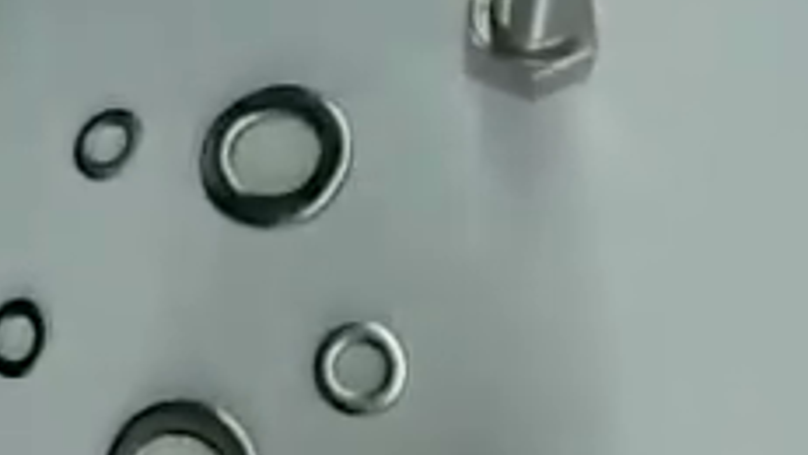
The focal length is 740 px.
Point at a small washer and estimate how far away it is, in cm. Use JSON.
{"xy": [365, 334], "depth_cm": 15.2}
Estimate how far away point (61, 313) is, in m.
0.152
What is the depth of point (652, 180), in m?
0.163
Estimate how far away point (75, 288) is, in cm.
15.4
